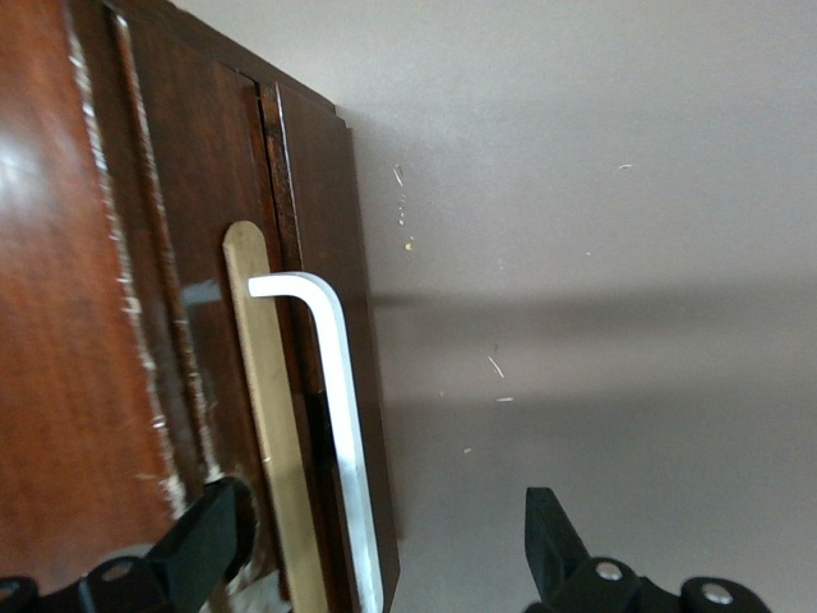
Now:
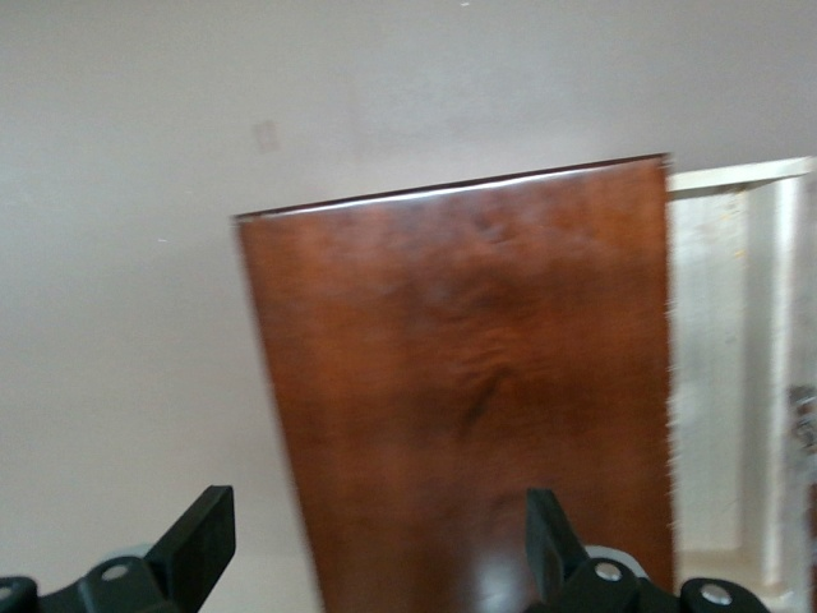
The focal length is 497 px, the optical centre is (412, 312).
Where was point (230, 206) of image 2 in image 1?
out of view
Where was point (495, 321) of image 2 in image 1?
out of view
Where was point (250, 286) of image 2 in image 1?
out of view
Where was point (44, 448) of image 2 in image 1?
out of view
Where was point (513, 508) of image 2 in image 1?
out of view
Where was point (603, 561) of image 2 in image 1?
on the gripper
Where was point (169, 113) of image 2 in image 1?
out of view
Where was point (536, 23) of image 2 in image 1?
out of view
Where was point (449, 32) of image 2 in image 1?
out of view
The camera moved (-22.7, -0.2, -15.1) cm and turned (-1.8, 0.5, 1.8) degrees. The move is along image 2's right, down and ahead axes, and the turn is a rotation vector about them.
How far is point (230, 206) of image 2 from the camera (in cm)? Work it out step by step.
In image 1: out of view, so can't triangulate
Depth ~ 51.9 cm
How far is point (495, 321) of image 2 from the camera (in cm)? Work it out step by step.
In image 1: out of view, so can't triangulate
Depth ~ 29.9 cm
